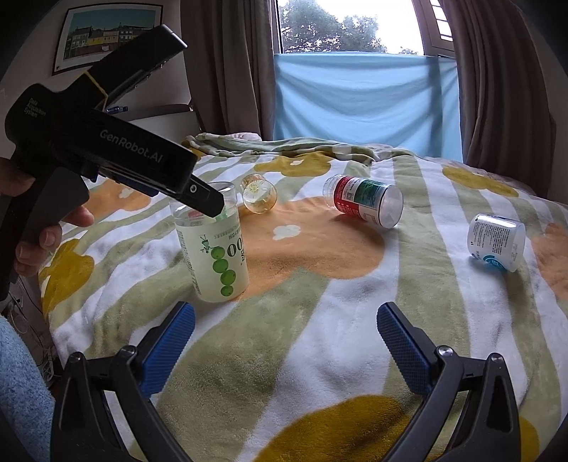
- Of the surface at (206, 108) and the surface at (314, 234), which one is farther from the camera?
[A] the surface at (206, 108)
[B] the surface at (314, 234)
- A
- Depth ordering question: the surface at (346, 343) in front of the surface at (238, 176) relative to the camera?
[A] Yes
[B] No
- A
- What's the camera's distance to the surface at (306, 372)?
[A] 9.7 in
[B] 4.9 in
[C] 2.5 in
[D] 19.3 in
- B
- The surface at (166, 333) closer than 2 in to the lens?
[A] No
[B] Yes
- A
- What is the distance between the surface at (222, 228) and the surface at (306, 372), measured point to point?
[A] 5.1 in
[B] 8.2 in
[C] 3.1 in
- A
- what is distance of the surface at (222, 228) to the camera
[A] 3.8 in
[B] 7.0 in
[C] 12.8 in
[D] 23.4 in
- B
